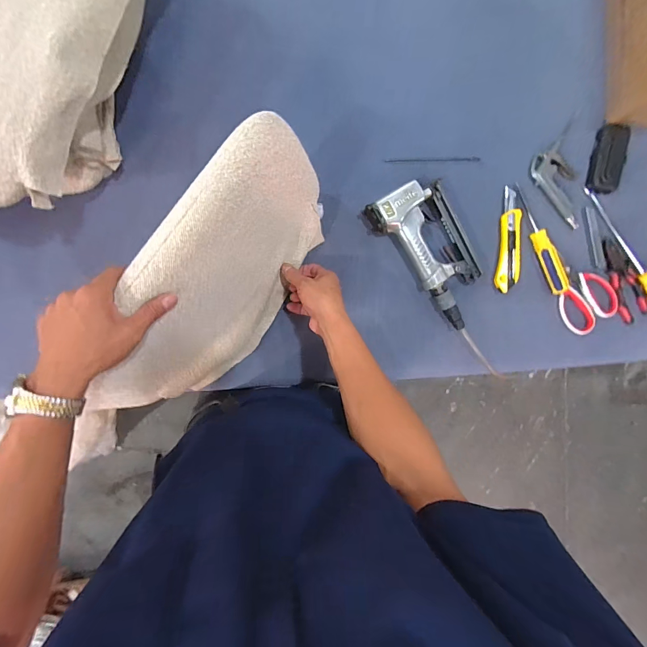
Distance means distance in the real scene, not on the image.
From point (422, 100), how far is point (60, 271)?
66.6 cm

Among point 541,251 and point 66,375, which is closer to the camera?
point 66,375

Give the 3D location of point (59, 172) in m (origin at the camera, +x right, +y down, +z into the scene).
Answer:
(-0.308, -0.176, 0.412)

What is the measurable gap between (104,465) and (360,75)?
148.0cm

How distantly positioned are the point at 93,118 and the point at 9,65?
0.098 meters

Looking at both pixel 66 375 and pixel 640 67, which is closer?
pixel 66 375

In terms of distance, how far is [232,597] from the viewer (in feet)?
0.672

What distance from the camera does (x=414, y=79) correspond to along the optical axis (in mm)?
590

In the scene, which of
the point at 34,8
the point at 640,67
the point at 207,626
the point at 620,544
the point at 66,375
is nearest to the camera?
the point at 207,626

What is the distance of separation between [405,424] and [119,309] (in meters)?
0.330

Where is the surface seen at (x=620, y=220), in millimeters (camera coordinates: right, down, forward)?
(527, -183, 611)

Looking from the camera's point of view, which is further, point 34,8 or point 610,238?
point 610,238

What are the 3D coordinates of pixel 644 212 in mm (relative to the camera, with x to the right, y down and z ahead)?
(561, -194, 601)

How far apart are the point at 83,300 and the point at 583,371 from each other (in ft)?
5.702

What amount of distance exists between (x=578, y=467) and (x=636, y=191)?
1.304m

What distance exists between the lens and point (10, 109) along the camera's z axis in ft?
1.226

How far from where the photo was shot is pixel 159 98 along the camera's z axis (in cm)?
54.2

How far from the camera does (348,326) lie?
452 mm

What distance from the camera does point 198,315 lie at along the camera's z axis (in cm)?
45.6

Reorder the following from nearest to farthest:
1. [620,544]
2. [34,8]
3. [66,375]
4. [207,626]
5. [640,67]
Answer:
1. [207,626]
2. [66,375]
3. [34,8]
4. [640,67]
5. [620,544]

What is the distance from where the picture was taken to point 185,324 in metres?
0.450

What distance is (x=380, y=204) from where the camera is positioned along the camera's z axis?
546mm

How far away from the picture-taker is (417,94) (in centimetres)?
59.4
